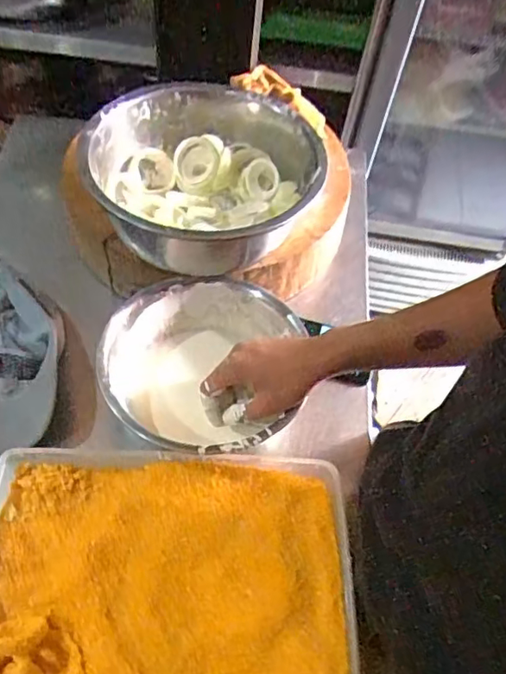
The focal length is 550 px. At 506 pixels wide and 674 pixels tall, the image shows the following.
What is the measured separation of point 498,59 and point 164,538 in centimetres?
158.3

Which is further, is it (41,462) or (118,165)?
(118,165)

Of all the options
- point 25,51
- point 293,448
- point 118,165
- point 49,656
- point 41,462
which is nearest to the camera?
point 49,656

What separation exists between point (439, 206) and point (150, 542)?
1833 millimetres

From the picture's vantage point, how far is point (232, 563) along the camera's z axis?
50.8 centimetres

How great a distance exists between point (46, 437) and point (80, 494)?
0.102 metres

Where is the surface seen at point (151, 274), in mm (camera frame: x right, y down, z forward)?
(-130, -74, 713)

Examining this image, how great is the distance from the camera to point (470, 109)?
165.4 cm

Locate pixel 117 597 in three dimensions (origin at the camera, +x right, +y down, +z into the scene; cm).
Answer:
(-12.9, 24.9, 48.8)

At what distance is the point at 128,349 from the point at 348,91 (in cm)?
119.1

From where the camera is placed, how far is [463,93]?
5.339 ft

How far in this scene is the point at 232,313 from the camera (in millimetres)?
709

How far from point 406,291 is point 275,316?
1141 mm

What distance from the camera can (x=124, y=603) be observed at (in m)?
0.486

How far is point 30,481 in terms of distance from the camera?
0.546 metres

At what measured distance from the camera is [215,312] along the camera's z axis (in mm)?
710

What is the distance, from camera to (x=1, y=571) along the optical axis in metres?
0.491

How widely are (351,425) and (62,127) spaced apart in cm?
72.5

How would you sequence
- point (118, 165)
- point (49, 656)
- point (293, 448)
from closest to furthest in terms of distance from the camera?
point (49, 656)
point (293, 448)
point (118, 165)

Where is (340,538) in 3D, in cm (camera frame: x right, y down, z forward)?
(8.6, 20.0, 53.2)

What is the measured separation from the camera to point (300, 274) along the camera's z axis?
2.538 ft

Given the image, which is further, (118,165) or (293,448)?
(118,165)

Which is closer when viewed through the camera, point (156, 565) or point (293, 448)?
point (156, 565)
